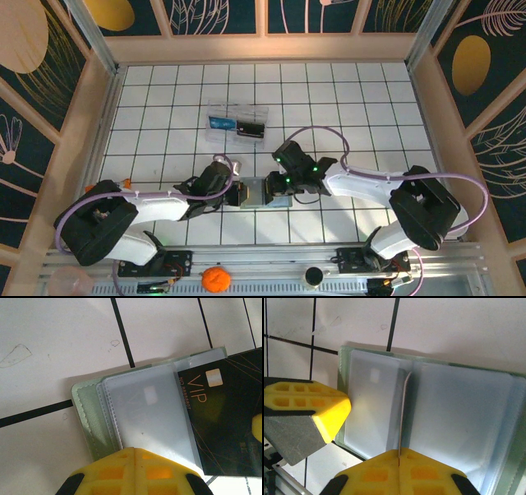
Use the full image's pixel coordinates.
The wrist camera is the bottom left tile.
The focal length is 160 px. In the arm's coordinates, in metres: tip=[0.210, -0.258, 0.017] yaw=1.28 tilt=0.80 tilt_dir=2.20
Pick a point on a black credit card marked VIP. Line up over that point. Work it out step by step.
Black credit card marked VIP: at (220, 417)
Where the gripper would land: (123, 453)
Gap right in the picture: about 0.049 m
Gap up in the picture: about 0.023 m
Picture right, in the arm's axes = (cos(yaw), sin(yaw)) = (cos(1.28), sin(1.28)) = (0.287, 0.958)
Picture up, in the arm's axes = (-sin(yaw), cos(yaw)) = (-0.958, 0.287)
Move = gap right * picture right + gap up * picture up = 0.049 * (0.287, 0.958) + 0.023 * (-0.958, 0.287) = (-0.008, 0.054) m
Target = tip + move = (0.210, -0.258) + (-0.008, 0.054) = (0.202, -0.204) m
Distance to move = sqrt((-0.008)^2 + 0.054^2) = 0.055 m
Already lined up (within 0.02 m)? 0.055 >= 0.02, so no
